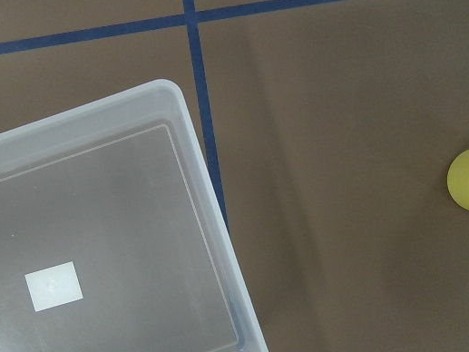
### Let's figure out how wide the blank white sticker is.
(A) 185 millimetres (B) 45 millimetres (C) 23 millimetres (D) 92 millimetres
B

